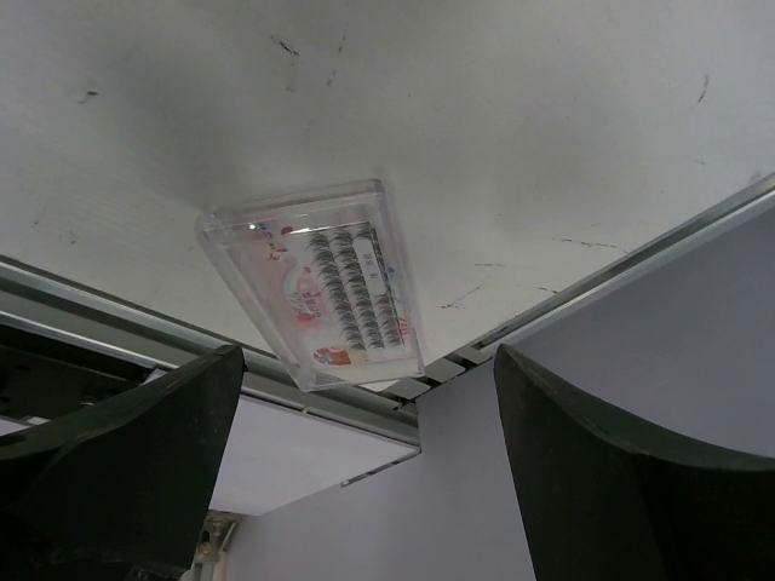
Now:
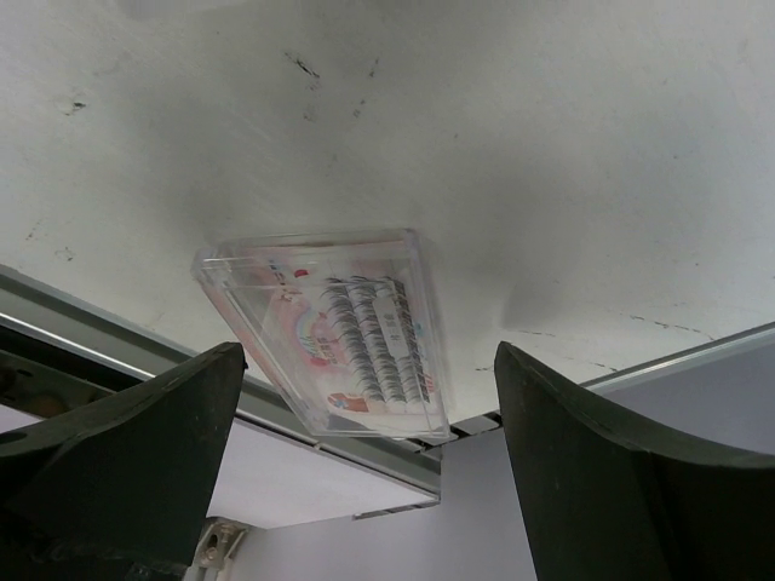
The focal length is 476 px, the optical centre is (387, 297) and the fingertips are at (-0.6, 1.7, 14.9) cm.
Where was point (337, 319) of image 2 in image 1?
[319, 271]
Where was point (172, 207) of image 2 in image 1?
[173, 179]
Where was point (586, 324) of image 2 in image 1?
[528, 251]
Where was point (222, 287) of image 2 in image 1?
[220, 249]
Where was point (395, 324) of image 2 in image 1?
[372, 263]
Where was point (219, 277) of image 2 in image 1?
[218, 240]
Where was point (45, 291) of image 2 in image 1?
[39, 283]
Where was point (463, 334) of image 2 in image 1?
[428, 272]
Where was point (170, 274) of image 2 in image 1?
[168, 245]
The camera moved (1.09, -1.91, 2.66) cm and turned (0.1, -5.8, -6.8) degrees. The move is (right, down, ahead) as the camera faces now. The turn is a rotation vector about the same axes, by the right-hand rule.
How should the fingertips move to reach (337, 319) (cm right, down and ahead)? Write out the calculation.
Same point in image 1: (319, 271)
Lens distortion: small
Corrected for the turn = (319, 271) rotated by (-0.1, 5.8, 6.8) degrees = (371, 267)
Disparity in y = 267 - 319 = -52 px
Pixels from centre = 267 - 297 = -30 px
Depth = (focal length × move down - pixels from centre × move ahead) / disparity = (476 × (-1.91) - (-30) × 2.66) / (-52) = (-909.16 - (-79.8)) / (-52) = -829.36 / (-52) = 15.9 cm
Right of the camera = (x - centre x) × depth / focal length = (337 - 387) × 15.9 / 476 = -1.7 cm
Down from the camera = (y - centre y) × depth / focal length = (319 - 297) × 15.9 / 476 = 0.7 cm
Offset = (right, down, depth) - fingertips = (-1.7, 0.7, 15.9) - (-0.6, 1.7, 14.9) = (-1.1, -1.0, 1.0) cm
If I closed now, would that point be between the fingertips? maybe
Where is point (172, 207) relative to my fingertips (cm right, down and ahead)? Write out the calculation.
Same point in image 1: (173, 179)
Lens distortion: small
Corrected for the turn = (173, 179) rotated by (-0.1, 5.8, 6.8) degrees = (243, 163)
Disparity in x = 243 - 172 = 71 px
Pixels from centre = 243 - 387 = -144 px
Depth = (focal length × move right - pixels from centre × move ahead) / disparity = (476 × 1.09 - (-144) × 2.66) / 71 = (518.84 - (-383.04)) / 71 = 901.88 / 71 = 12.7 cm
Right of the camera = (x - centre x) × depth / focal length = (172 - 387) × 12.7 / 476 = -5.7 cm
Down from the camera = (y - centre y) × depth / focal length = (207 - 297) × 12.7 / 476 = -2.4 cm
Offset = (right, down, depth) - fingertips = (-5.7, -2.4, 12.7) - (-0.6, 1.7, 14.9) = (-5.1, -4.1, -2.2) cm
If I closed now, would that point be between the fingertips? no
